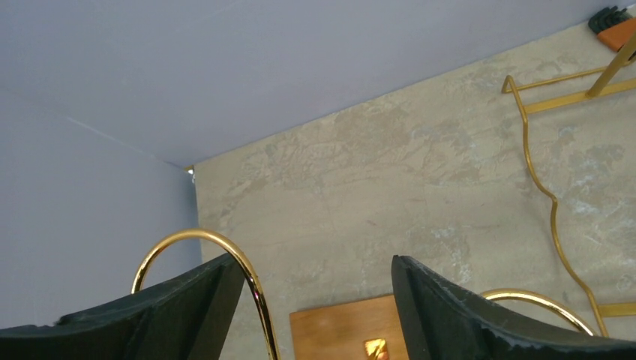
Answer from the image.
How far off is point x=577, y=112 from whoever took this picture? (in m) approximately 0.402 metres
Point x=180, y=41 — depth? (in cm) approximately 33.5 centimetres
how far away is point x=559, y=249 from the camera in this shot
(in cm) approximately 36.8 centimetres
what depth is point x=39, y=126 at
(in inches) approximately 14.3 inches
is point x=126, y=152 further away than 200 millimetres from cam yes
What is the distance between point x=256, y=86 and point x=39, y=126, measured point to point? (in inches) approximately 9.8 inches
